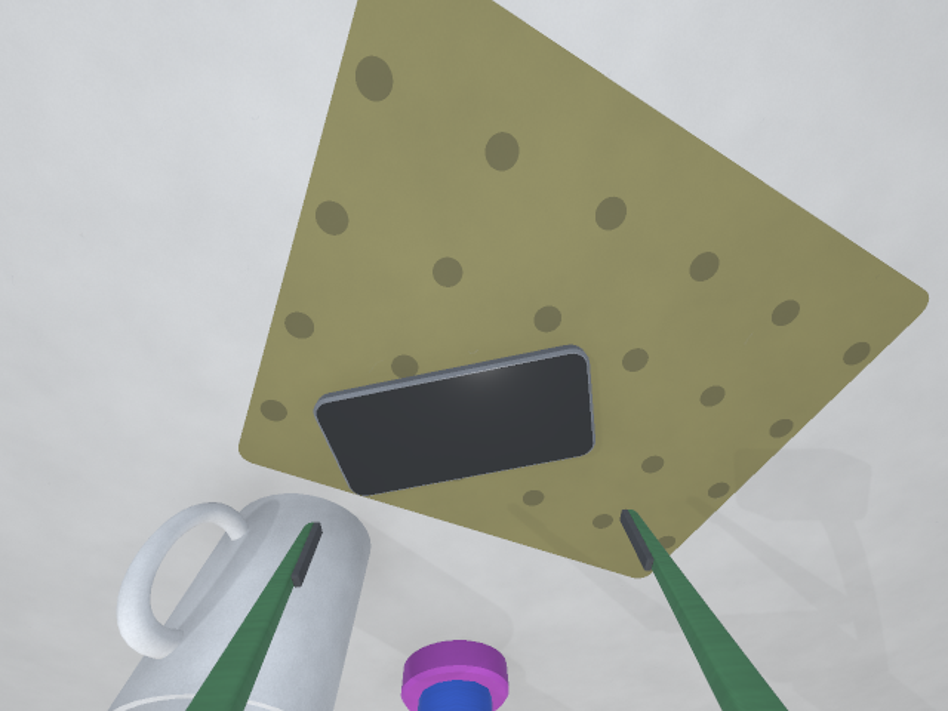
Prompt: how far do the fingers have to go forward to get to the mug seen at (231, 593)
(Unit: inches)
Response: About 0.8in.

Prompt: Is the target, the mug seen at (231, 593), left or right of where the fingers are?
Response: Left.

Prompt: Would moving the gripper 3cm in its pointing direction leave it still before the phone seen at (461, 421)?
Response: Yes.

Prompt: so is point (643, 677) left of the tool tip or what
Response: No.

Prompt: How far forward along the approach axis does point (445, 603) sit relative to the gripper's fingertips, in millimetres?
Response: About 83mm.

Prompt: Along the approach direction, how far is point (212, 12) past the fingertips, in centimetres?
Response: About 7.5cm.

